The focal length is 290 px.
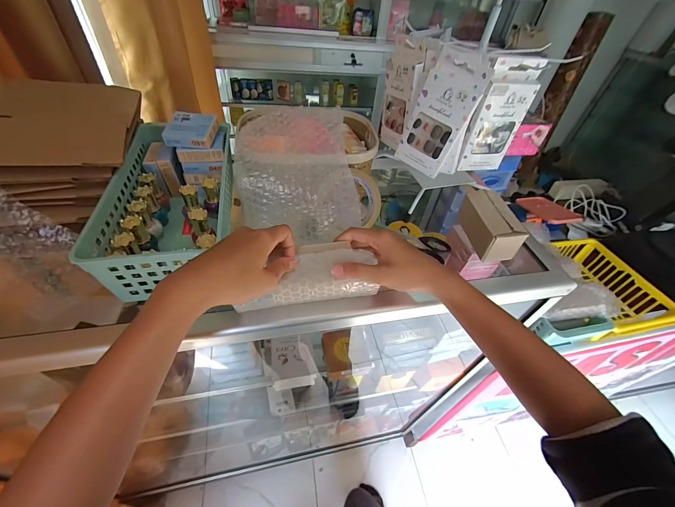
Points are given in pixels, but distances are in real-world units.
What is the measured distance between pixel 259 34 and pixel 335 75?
1.447ft

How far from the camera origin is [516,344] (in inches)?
11.27

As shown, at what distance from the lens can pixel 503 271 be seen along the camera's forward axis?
647mm

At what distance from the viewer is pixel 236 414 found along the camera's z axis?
0.648 m

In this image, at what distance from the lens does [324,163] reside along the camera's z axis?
0.402 metres

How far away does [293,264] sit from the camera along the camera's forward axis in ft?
1.055

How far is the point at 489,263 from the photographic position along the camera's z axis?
542mm

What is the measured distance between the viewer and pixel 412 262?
0.311 m

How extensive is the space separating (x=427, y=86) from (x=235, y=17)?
1.649 m

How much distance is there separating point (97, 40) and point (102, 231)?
0.804 meters

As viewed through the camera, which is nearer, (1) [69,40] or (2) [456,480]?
(1) [69,40]

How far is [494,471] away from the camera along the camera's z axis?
41.64 inches

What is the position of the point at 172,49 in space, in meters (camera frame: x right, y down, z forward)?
(-0.543, -0.673, 0.958)

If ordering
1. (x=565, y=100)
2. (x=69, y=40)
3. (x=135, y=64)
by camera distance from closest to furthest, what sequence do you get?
(x=69, y=40), (x=135, y=64), (x=565, y=100)

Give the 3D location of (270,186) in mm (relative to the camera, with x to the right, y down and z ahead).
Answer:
(-93, -93, 401)

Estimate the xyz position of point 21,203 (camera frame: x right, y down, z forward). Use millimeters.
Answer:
(-363, -57, 334)

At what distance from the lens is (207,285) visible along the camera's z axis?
0.232 meters

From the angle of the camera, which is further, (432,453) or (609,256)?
(432,453)

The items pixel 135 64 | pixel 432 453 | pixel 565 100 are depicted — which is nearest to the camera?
pixel 135 64

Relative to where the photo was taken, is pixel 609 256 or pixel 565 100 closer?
pixel 609 256

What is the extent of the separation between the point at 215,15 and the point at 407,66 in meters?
1.749

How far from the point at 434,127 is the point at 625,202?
976 mm

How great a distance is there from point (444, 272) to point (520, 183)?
2381mm
